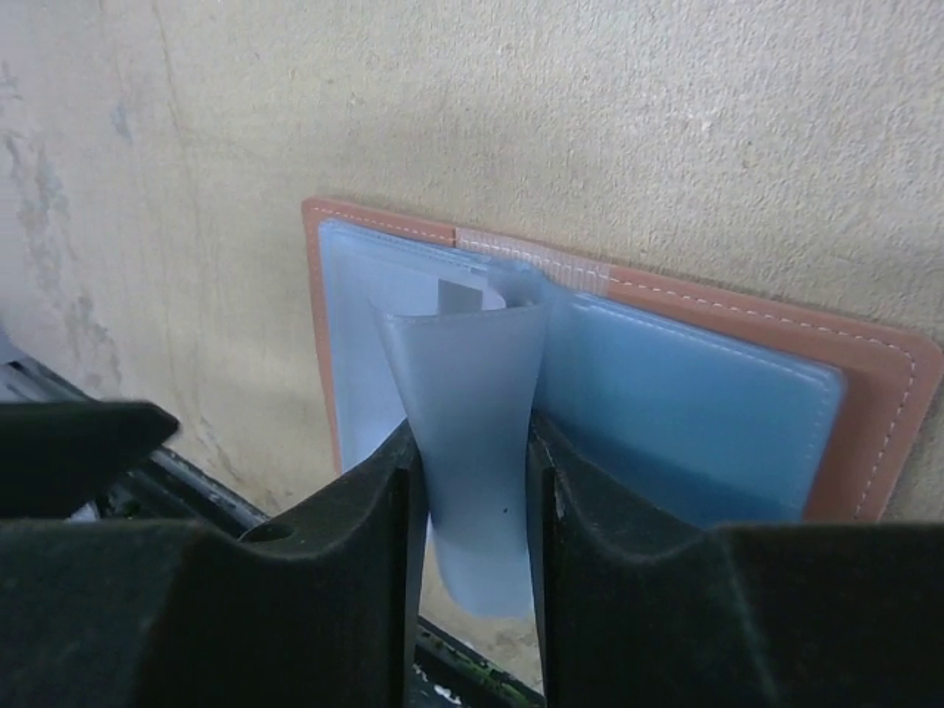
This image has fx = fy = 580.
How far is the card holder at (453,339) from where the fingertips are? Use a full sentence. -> The Euclidean distance from the gripper fingertips to the card holder at (453,339) is 37 mm.
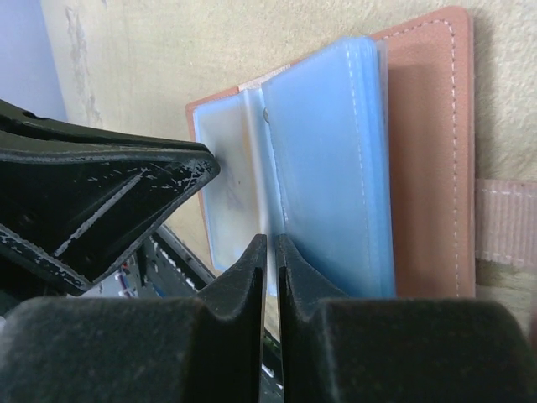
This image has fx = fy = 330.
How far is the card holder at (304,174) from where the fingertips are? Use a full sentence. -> The Euclidean distance from the gripper fingertips to the card holder at (304,174) is 43 mm.
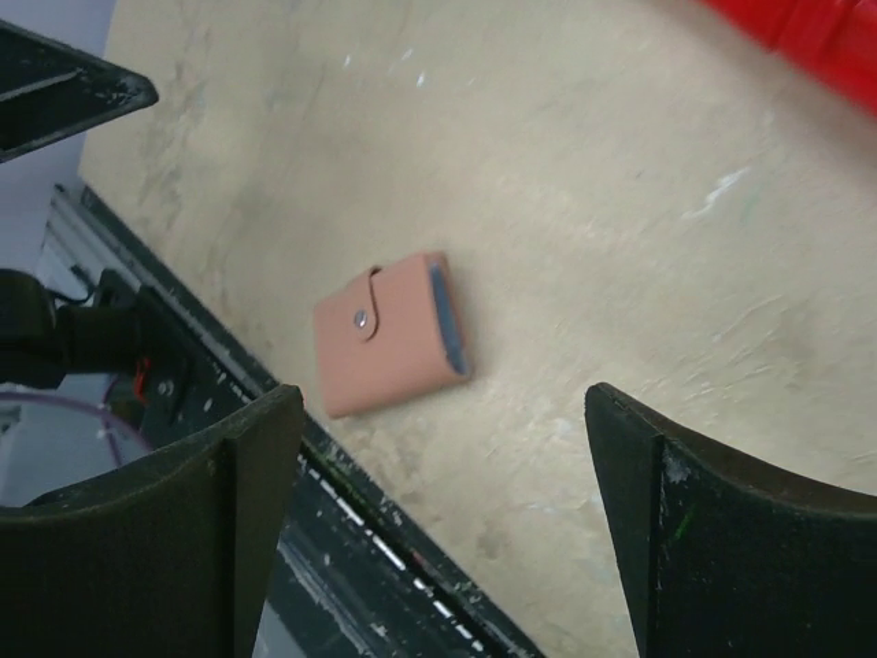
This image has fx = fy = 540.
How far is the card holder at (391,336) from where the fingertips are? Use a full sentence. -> The Euclidean distance from the gripper fingertips to the card holder at (391,336) is 151 mm.
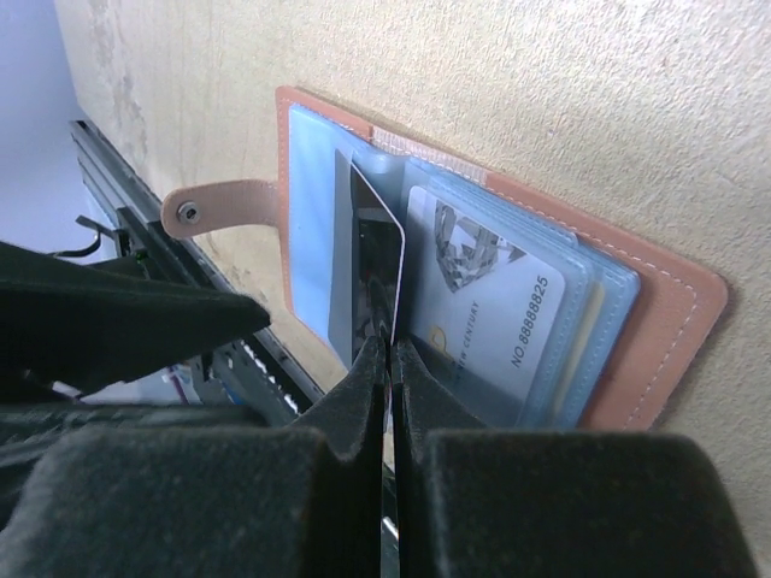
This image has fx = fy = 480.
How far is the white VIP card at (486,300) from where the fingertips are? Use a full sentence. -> The Euclidean distance from the gripper fingertips to the white VIP card at (486,300) is 46 mm.
